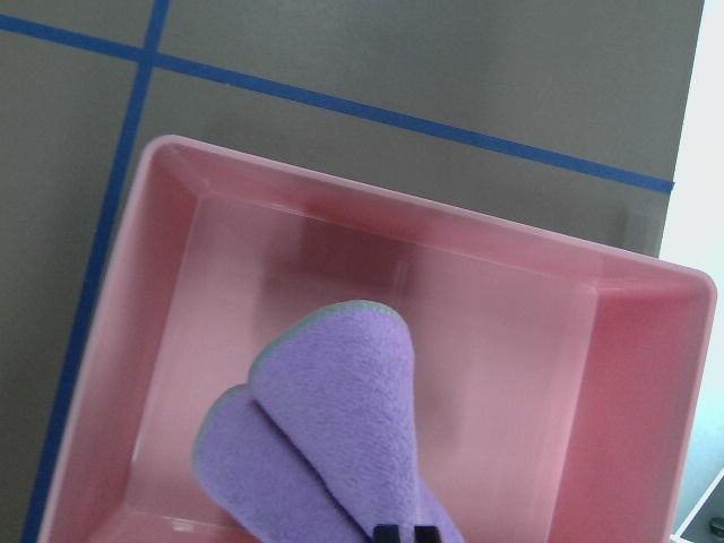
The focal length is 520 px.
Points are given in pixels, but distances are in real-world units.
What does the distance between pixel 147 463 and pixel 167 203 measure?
0.591 ft

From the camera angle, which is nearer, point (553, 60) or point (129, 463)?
point (129, 463)

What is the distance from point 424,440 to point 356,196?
0.192m

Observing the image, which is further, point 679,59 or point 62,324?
point 679,59

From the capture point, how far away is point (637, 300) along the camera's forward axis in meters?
0.359

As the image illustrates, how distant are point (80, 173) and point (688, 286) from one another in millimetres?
396

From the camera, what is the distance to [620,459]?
1.111ft

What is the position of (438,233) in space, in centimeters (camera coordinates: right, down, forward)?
(4.9, -2.4, 34.3)

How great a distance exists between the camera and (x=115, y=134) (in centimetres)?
35.8

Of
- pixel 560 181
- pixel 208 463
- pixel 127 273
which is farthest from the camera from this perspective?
pixel 560 181

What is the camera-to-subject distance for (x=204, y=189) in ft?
1.156

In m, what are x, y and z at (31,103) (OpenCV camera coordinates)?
(-0.224, -0.112, 0.352)

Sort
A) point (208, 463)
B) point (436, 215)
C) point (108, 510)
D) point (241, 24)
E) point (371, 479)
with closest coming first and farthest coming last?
1. point (371, 479)
2. point (208, 463)
3. point (436, 215)
4. point (108, 510)
5. point (241, 24)

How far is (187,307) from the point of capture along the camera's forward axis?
0.358 meters

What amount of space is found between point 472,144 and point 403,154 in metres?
0.053

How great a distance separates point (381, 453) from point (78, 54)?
1.096 feet

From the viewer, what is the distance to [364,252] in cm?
37.5

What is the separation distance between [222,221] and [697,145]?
0.371 meters

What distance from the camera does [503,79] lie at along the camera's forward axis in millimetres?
393

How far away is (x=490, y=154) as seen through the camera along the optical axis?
1.281 ft

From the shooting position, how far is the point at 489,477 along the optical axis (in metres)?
0.382

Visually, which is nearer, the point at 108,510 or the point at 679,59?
the point at 108,510

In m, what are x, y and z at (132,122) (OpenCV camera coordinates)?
(-0.158, -0.101, 0.359)
